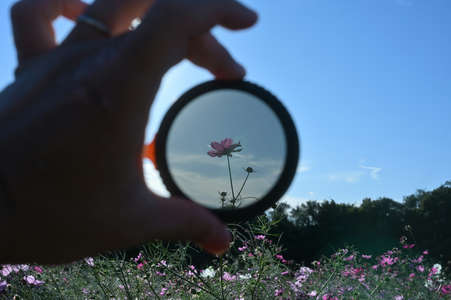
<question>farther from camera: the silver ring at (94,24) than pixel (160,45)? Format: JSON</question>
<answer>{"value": true}</answer>
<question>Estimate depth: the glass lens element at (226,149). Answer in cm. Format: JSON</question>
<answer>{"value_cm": 19.3}</answer>
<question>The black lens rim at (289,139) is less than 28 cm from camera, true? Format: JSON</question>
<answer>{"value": true}</answer>
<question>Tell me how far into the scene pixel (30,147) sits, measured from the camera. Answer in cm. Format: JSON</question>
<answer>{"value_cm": 12.3}</answer>
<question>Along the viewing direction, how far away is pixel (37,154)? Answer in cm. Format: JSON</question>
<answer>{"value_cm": 12.3}</answer>
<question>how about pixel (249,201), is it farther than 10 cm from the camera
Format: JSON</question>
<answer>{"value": true}</answer>
